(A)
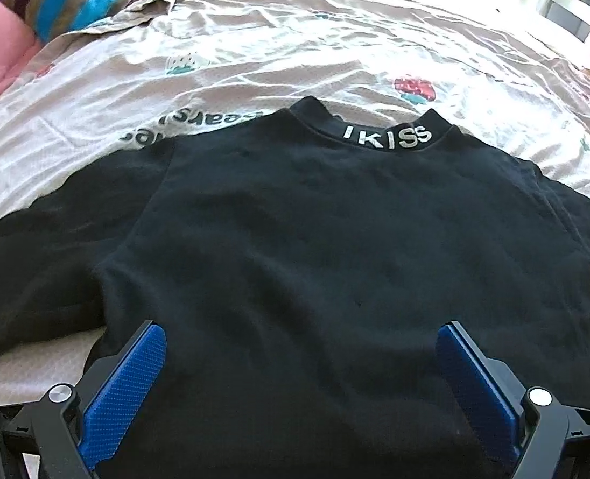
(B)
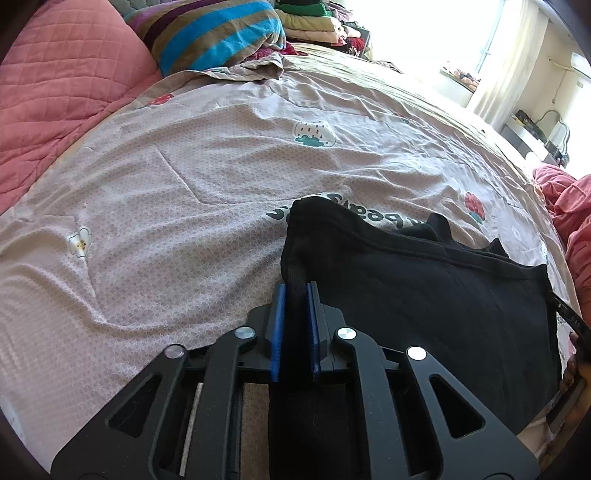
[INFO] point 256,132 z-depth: 266 mm
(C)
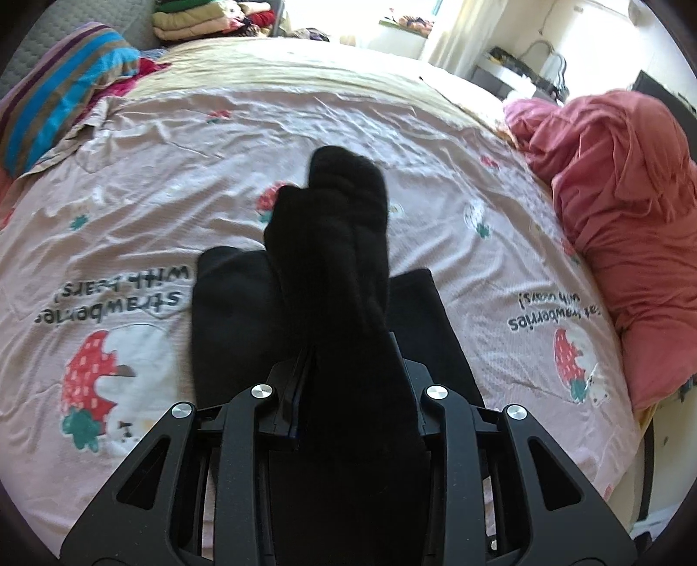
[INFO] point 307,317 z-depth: 105 mm
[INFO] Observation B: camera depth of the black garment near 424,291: 145 mm
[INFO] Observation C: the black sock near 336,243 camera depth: 106 mm
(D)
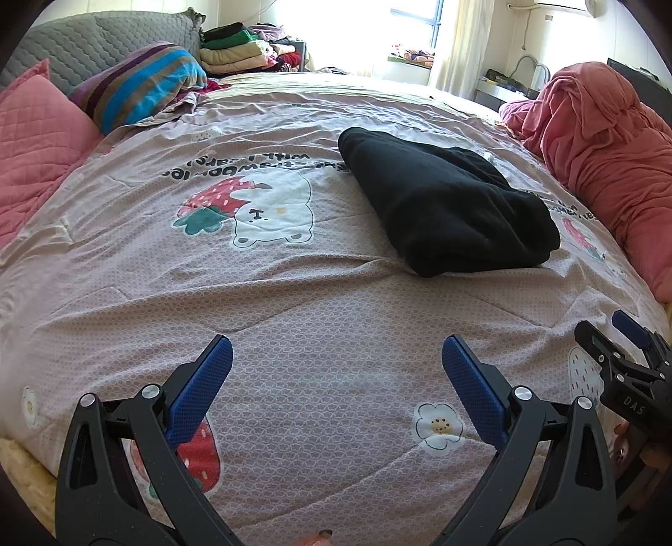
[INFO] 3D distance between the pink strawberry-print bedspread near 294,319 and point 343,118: 508 mm
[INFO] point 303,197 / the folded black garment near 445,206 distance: 155 mm
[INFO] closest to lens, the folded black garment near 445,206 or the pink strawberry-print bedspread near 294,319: The pink strawberry-print bedspread
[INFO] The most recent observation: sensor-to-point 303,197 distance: 277 mm
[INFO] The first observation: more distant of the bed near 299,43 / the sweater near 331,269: The bed
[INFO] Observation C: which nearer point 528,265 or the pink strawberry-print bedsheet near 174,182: The pink strawberry-print bedsheet near 174,182
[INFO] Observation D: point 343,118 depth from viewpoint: 511 mm
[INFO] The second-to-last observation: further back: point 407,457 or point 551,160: Point 551,160
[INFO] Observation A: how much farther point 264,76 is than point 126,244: 138 mm
